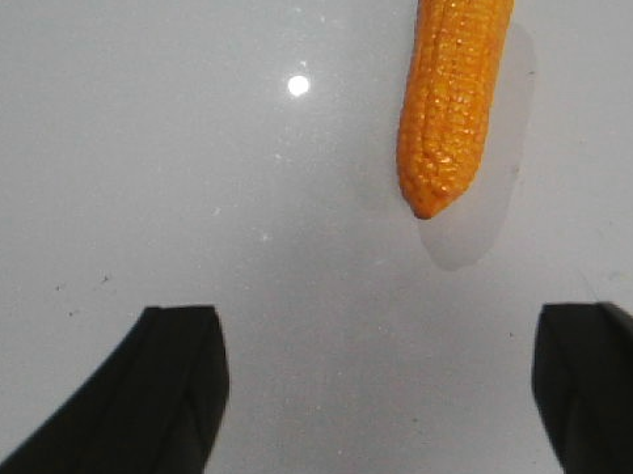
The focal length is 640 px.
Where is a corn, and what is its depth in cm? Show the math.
Position in the image: (465, 3)
Endpoints: (410, 73), (494, 86)
Span in the image = √((494 - 410)² + (86 - 73)²) = 85 px
Actual span ≈ 3.8 cm
Depth = focal length × actual span / span in the image = 640 × 3.8 / 85 = 28.6 cm
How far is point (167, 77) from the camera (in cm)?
34.5
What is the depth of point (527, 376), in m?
0.267
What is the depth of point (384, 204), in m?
0.303
